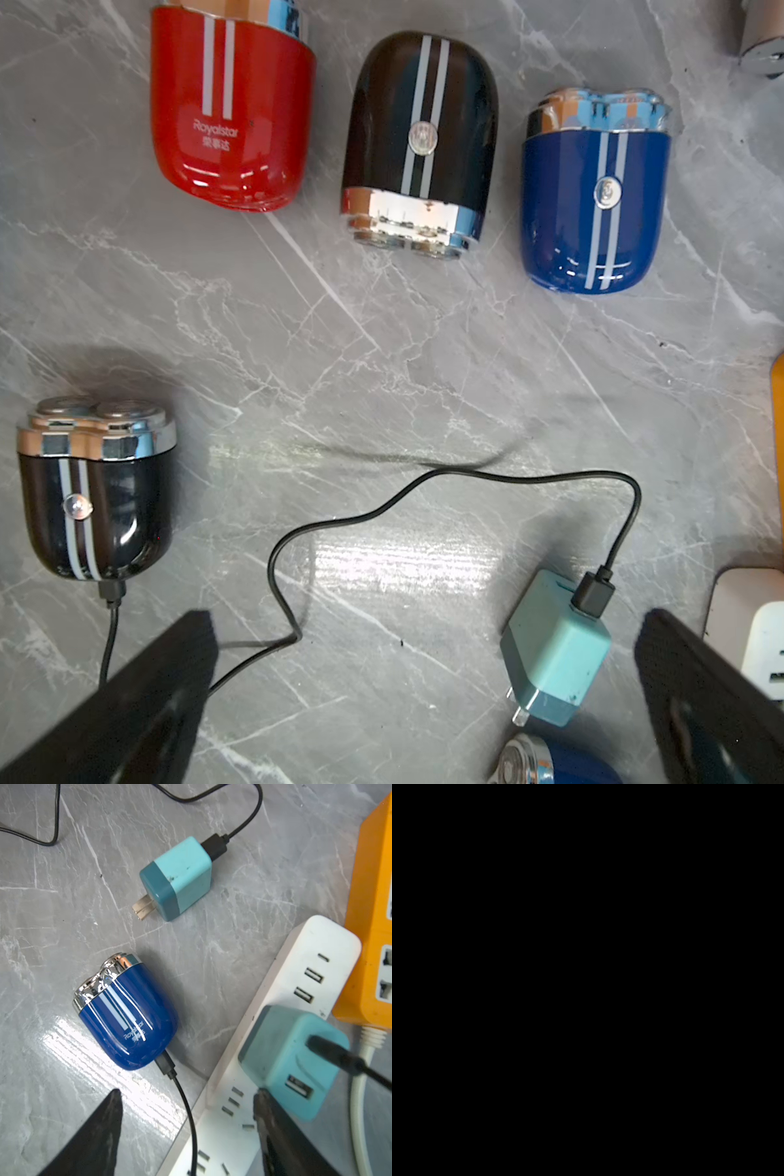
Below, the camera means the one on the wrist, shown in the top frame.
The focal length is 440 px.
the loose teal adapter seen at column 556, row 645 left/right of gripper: Right
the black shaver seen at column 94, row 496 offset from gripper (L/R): 131 millimeters left
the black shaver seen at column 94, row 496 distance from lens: 172 millimeters
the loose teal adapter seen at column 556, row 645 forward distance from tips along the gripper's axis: 58 millimeters
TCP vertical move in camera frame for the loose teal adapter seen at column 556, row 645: Down
